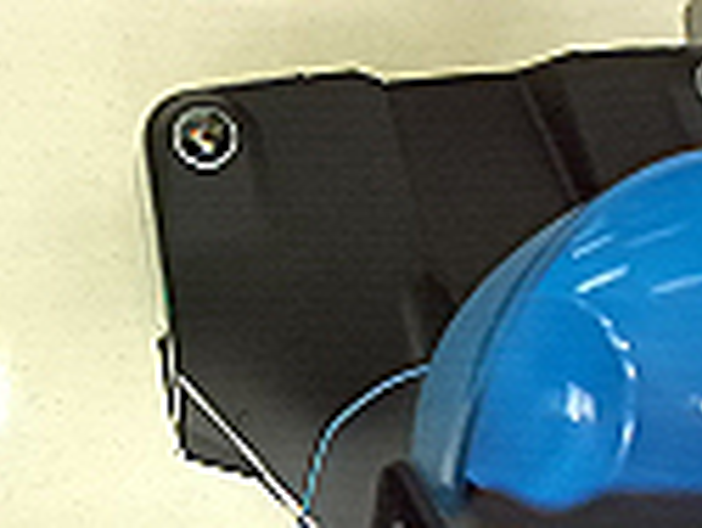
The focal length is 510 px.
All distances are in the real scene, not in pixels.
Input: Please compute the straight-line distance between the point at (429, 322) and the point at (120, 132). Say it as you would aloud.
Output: fifty-three centimetres
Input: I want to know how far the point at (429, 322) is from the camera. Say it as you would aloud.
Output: forty-two centimetres
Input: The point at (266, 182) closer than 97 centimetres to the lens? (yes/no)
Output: yes
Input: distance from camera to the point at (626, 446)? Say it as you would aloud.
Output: nineteen centimetres
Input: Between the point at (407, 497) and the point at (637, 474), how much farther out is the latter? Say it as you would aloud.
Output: four centimetres
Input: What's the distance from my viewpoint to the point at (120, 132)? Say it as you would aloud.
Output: seventy centimetres
